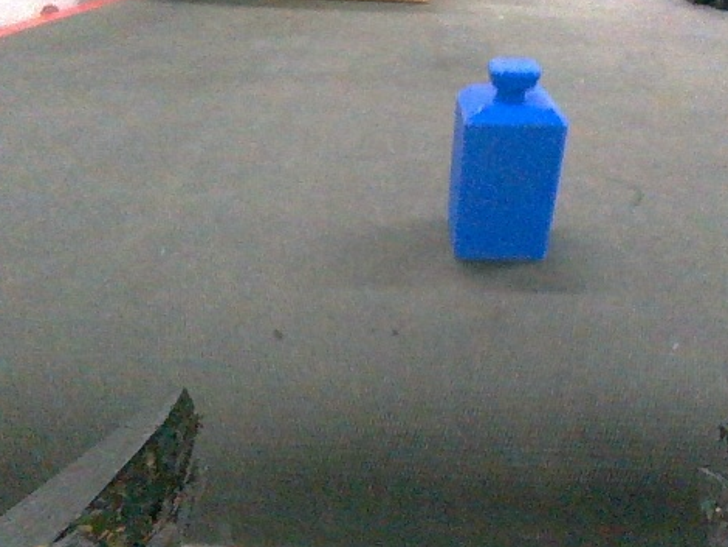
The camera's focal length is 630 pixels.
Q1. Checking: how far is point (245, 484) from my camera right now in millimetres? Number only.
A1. 225

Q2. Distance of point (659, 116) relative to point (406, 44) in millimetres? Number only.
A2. 351

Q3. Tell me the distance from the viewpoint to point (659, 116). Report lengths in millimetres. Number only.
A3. 516

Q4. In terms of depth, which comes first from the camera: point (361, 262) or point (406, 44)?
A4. point (361, 262)

